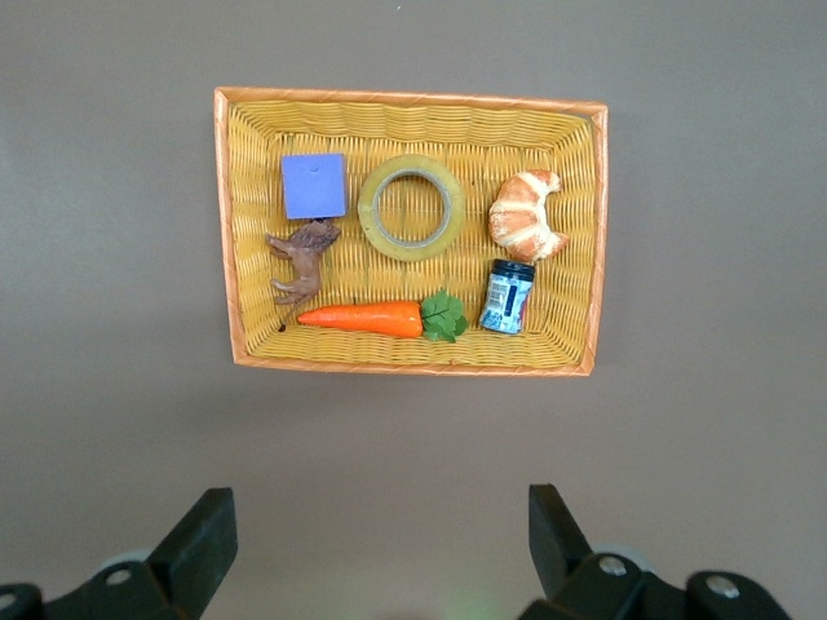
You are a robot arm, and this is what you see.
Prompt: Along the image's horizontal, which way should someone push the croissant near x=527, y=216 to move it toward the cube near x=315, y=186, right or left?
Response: left

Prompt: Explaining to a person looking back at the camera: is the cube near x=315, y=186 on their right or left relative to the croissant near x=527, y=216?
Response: right

